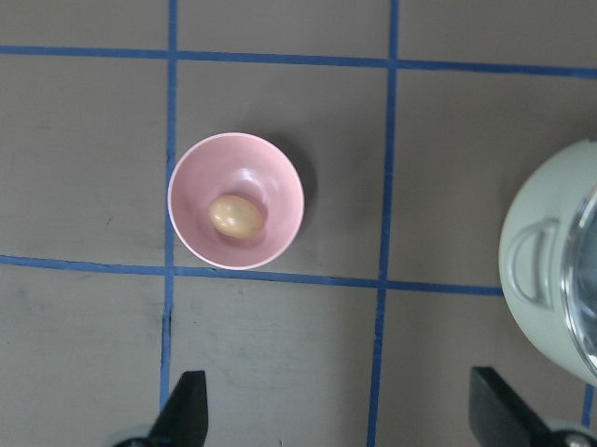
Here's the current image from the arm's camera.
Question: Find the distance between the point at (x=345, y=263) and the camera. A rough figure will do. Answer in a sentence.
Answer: The point at (x=345, y=263) sits about 483 millimeters away.

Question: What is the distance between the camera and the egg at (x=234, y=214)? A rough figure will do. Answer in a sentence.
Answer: The camera is 451 millimeters from the egg at (x=234, y=214).

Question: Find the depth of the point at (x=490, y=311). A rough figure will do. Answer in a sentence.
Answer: Its depth is about 481 millimeters.

